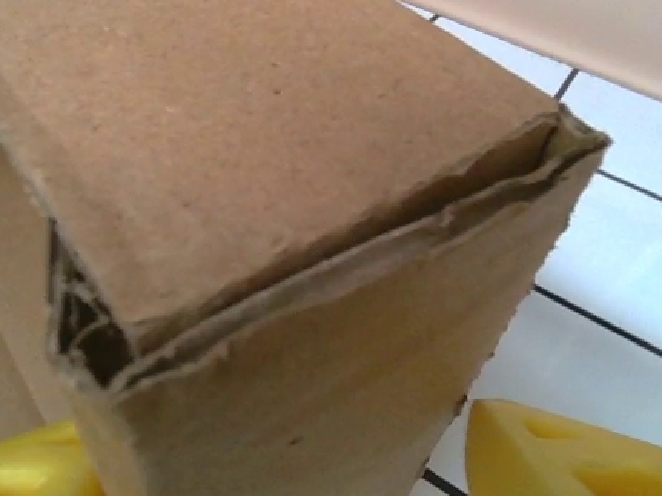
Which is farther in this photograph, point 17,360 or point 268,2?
point 17,360

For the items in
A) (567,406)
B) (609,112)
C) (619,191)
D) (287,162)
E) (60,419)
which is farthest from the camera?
(609,112)

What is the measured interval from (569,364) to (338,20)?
20.3 cm

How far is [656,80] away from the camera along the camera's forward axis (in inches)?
16.12

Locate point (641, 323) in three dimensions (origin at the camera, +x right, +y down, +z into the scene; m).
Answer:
(0.127, 0.030, 0.258)

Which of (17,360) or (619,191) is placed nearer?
(17,360)

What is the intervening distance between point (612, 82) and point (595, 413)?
0.28m

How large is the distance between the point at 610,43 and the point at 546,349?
0.875ft

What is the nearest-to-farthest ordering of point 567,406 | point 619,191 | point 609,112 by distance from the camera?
point 567,406 → point 619,191 → point 609,112

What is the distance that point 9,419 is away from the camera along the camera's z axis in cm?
19.0

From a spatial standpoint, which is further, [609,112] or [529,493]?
[609,112]

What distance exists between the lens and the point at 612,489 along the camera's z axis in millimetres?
75

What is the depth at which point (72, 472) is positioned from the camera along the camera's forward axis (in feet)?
0.23

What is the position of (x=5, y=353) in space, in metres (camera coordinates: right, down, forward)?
(-0.112, 0.037, 0.204)

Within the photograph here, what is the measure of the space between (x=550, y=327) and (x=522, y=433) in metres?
0.18

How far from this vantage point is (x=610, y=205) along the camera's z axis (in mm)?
307

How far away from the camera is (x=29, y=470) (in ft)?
0.23

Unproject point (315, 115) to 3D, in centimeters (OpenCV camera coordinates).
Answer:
(-0.2, -1.3, 6.1)

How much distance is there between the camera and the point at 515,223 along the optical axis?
0.06m

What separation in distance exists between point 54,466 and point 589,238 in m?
0.27

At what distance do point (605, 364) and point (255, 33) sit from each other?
218 mm

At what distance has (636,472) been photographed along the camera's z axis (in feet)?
0.24

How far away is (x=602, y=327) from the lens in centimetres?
25.4
